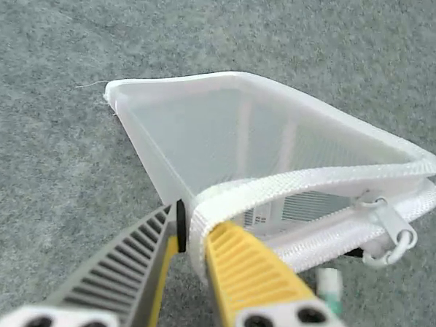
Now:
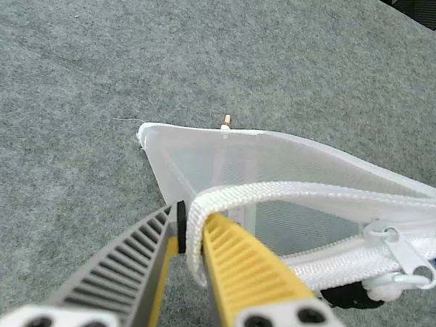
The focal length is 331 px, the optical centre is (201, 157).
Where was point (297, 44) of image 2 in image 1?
[355, 19]
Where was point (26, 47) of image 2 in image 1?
[57, 8]
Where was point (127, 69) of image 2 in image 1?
[162, 39]
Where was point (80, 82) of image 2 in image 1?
[111, 52]
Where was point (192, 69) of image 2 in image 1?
[233, 43]
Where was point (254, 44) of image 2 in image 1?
[306, 17]
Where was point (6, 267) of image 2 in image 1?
[29, 238]
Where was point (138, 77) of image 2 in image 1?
[173, 49]
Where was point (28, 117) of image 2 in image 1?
[56, 87]
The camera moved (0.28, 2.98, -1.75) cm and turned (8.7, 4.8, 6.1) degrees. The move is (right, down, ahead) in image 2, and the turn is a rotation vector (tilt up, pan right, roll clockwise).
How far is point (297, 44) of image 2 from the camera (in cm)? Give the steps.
Same point in image 1: (355, 19)
Lens distortion: small
With the camera's turn undone = (355, 19) rotated by (-8.7, -4.8, -6.1) degrees = (304, 66)
Shift in y = 66 - 44 = 22 px
Pixels from centre = 66 - 157 = -91 px
Depth = (focal length * move down - pixels from centre * move ahead) / shift = (331 * 2.98 - (-91) * (-1.75)) / 22 = (986.38 - 159.25) / 22 = 827.13 / 22 = 37.6 cm
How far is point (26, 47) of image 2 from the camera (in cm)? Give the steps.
Same point in image 1: (57, 8)
Lens distortion: small
With the camera's turn undone = (57, 8) rotated by (-8.7, -4.8, -6.1) degrees = (19, 77)
Shift in y = 77 - 47 = 30 px
Pixels from centre = 77 - 157 = -80 px
Depth = (focal length * move down - pixels from centre * move ahead) / shift = (331 * 2.98 - (-80) * (-1.75)) / 30 = (986.38 - 140) / 30 = 846.38 / 30 = 28.2 cm
